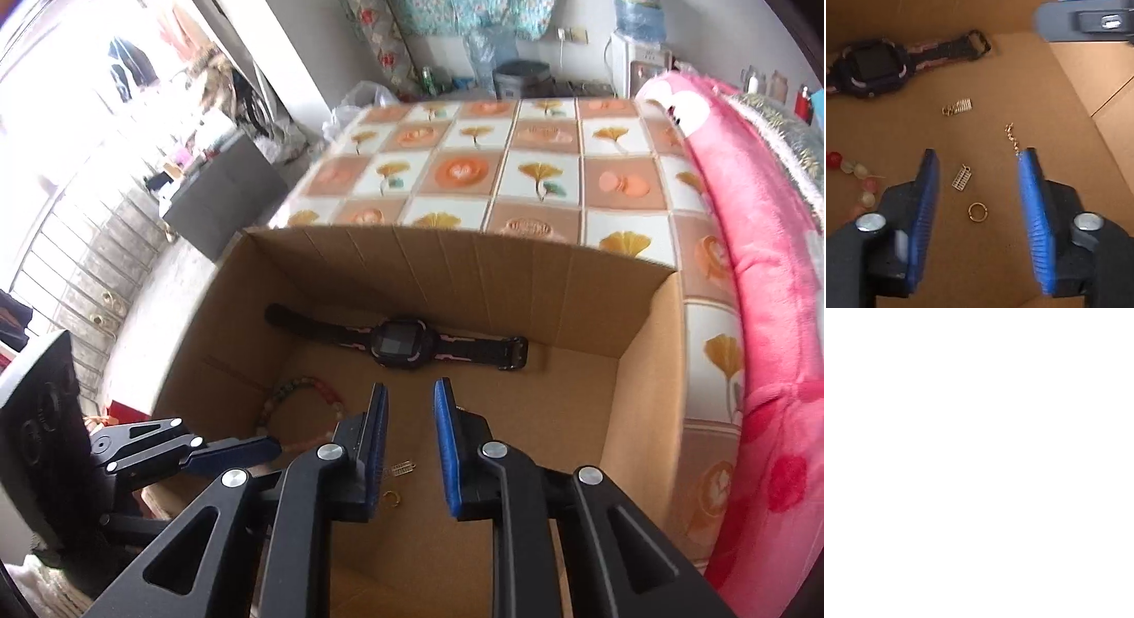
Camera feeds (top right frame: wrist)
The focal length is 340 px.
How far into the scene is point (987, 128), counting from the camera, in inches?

9.9 inches

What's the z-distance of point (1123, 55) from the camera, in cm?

24.2 centimetres

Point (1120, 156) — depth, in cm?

26.7 centimetres

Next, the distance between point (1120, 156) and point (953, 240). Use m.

0.151 metres

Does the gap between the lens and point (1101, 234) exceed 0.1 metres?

no

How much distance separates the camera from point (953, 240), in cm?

21.0 centimetres

